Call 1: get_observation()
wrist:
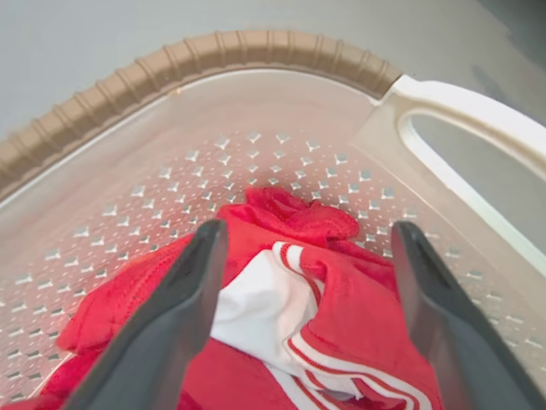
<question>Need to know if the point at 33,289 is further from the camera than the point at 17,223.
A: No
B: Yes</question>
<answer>B</answer>
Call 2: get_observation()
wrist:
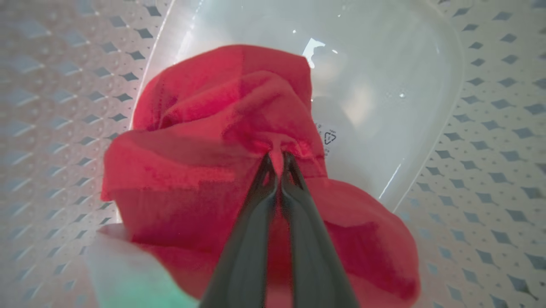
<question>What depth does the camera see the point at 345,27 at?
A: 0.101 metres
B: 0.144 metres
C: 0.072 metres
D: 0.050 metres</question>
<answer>B</answer>
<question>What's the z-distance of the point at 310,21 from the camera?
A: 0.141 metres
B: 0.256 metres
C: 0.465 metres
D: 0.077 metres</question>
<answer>A</answer>
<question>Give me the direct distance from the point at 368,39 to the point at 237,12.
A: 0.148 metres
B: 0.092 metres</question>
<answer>B</answer>
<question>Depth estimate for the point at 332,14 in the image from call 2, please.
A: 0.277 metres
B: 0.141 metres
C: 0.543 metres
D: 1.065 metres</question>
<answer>B</answer>
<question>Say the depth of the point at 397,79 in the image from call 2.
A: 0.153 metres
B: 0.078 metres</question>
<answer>A</answer>
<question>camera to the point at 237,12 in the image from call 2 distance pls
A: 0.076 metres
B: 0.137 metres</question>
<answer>B</answer>
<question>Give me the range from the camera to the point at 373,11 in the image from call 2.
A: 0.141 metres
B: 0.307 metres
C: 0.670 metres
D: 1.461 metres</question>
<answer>A</answer>
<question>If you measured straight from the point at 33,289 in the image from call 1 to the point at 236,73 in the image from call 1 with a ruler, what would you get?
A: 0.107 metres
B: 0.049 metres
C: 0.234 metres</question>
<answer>A</answer>
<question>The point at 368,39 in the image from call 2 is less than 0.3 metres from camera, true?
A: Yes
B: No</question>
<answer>A</answer>
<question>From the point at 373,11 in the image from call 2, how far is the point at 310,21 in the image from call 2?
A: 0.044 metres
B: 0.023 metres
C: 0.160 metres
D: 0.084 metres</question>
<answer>A</answer>
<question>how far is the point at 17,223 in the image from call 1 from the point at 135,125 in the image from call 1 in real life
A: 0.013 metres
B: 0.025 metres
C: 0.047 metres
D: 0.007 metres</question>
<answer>C</answer>
